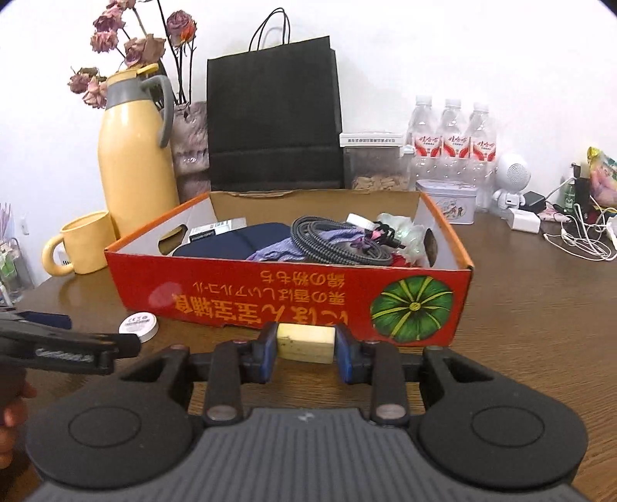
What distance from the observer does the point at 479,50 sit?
39.8 cm

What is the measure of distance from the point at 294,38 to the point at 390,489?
0.663 metres

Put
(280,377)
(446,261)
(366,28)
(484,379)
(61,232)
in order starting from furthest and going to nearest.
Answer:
1. (366,28)
2. (61,232)
3. (446,261)
4. (280,377)
5. (484,379)

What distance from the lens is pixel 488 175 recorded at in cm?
47.3

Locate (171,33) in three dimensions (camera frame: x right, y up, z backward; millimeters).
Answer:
(-236, 390, -341)

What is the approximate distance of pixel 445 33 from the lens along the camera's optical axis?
40.1 cm

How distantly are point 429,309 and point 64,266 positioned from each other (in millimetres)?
492

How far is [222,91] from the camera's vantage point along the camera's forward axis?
0.456 meters

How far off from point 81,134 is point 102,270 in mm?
671

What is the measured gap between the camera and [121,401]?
5.1 centimetres

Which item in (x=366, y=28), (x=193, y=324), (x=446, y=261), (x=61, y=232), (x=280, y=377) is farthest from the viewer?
(x=366, y=28)

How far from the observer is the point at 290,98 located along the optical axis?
43.8cm

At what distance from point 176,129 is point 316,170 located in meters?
0.286

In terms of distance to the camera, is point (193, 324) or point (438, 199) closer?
point (193, 324)

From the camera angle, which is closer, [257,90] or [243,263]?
[243,263]

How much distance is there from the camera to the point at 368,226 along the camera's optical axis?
27.8 cm

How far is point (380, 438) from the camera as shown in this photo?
4.7cm

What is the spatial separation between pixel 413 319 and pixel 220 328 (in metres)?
0.157

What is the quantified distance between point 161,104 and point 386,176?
42.6 centimetres

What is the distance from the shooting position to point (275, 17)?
452mm

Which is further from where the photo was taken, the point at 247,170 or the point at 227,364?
the point at 247,170

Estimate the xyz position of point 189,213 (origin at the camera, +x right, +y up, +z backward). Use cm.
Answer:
(-16.7, 6.4, -37.8)

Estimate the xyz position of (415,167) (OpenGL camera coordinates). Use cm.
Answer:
(20.3, 17.3, -49.8)
